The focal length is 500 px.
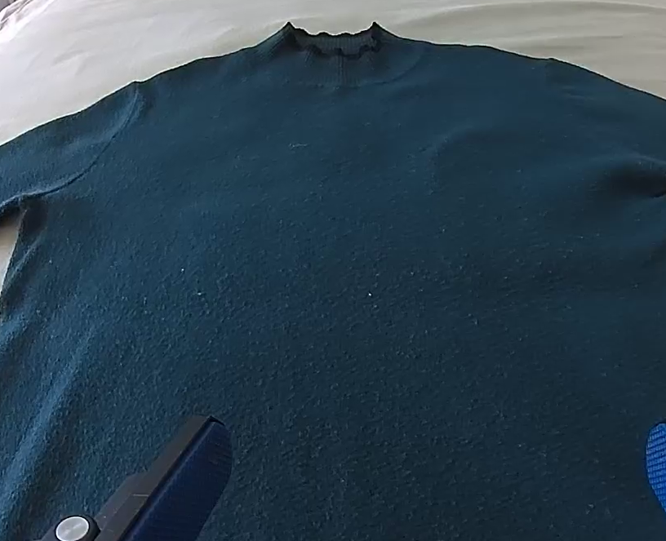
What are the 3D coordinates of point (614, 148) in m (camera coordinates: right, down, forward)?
(0.210, -0.096, 0.336)

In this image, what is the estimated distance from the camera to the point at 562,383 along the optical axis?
0.23 meters

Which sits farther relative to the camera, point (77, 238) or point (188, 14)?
point (188, 14)

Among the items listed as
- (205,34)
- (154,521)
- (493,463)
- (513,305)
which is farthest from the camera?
(205,34)

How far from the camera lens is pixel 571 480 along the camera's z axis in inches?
7.80

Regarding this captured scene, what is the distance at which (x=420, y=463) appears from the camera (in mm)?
216

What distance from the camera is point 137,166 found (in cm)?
38.2

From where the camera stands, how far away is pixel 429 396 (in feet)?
0.78

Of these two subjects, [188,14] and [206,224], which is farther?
[188,14]

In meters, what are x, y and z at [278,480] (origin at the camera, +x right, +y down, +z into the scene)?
(-0.028, 0.095, 0.220)

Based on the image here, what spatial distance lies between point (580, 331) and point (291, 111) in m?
0.28

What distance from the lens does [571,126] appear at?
35.7 cm

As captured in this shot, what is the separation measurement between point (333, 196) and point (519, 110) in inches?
6.79

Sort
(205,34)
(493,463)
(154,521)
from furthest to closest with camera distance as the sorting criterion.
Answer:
(205,34) → (493,463) → (154,521)

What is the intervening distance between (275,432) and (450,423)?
0.08 m

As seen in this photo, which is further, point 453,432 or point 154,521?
point 453,432

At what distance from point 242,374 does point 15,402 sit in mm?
155

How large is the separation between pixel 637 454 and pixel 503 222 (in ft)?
0.53

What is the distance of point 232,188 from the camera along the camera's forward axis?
0.35 metres

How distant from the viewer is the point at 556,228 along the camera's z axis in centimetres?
29.2

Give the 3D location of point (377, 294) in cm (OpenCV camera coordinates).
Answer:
(2.4, 1.3, 27.8)

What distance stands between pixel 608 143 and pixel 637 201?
66mm

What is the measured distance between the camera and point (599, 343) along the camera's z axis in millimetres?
239
